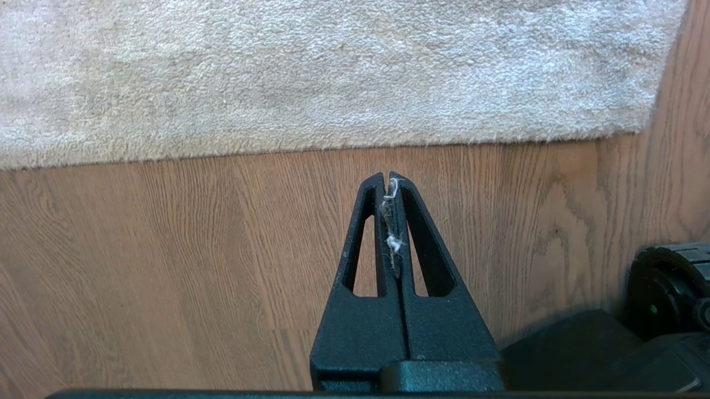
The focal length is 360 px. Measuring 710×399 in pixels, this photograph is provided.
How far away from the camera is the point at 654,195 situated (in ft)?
1.438

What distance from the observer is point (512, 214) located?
46.1 cm

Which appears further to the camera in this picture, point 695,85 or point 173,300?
point 173,300

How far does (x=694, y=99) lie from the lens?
1.288 ft

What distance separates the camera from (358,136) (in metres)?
0.423

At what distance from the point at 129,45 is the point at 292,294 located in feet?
1.238

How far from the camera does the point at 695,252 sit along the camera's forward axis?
0.390 m

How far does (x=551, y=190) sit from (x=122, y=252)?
600 millimetres

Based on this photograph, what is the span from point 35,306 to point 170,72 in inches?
18.65

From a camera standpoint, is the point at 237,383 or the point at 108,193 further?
the point at 237,383

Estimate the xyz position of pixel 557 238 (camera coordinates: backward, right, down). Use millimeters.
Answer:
(-471, 268, 43)

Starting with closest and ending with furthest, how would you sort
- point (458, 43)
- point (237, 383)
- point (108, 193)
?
point (458, 43) → point (108, 193) → point (237, 383)

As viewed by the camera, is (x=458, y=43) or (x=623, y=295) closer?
(x=458, y=43)

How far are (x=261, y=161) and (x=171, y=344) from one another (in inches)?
14.67

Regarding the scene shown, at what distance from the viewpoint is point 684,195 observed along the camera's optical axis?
436 millimetres

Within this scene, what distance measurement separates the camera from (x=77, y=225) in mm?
511

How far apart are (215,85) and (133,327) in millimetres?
432

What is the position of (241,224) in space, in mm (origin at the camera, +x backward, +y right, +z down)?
(-493, -156, 25)

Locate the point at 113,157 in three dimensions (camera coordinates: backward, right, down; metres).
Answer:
(-0.458, -0.310, -0.063)

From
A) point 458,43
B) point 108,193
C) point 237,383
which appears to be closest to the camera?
point 458,43

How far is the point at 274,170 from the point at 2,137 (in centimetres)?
35.1

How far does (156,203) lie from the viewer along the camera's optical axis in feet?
1.604

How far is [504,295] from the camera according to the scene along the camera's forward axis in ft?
1.682
